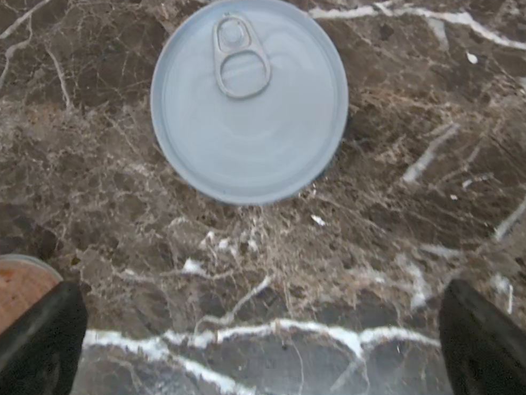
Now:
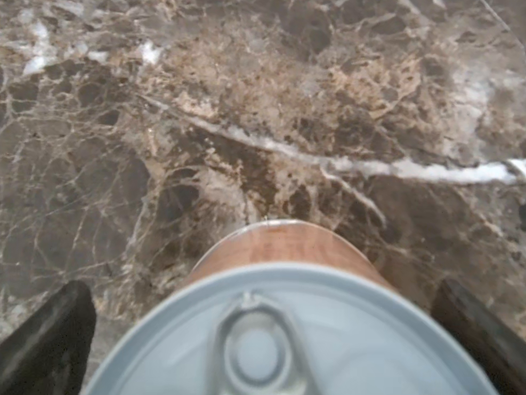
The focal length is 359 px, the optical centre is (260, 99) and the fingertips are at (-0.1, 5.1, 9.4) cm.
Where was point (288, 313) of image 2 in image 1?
[245, 18]
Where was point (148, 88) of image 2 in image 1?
out of view
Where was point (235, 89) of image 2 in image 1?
out of view
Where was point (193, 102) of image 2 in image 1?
out of view
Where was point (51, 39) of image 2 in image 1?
out of view
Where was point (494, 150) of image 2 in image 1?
out of view
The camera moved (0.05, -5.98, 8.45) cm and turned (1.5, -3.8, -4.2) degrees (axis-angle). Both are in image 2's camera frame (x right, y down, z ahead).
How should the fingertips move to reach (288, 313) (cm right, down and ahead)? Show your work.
Match in image 1: (245, 18)
Lens distortion: small, but non-square pixels can throw off triangulation
Estimated depth ≈ 6.1 cm
Right of the camera ≈ 0.5 cm
Down from the camera ≈ 3.4 cm
Offset = (right, down, depth) − fingertips = (0.5, 3.4, 6.1) − (-0.1, 5.1, 9.4) = (0.6, -1.7, -3.3) cm
Is that point where the fingertips would close? no
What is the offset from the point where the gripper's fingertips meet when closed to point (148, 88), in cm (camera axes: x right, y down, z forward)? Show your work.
Match in image 1: out of view, so can't triangulate
Estimated depth ≈ 13.1 cm
Right of the camera = (x − centre x) × depth ÷ focal length = (148 − 260) × 13.1 ÷ 359 = -4.1 cm
Down from the camera = (y − centre y) × depth ÷ focal length = (88 − 99) × 13.1 ÷ 359 = -0.4 cm
Offset = (right, down, depth) − fingertips = (-4.1, -0.4, 13.1) − (-0.1, 5.1, 9.4) = (-4.0, -5.5, 3.7) cm
Is that point where the fingertips would close? no
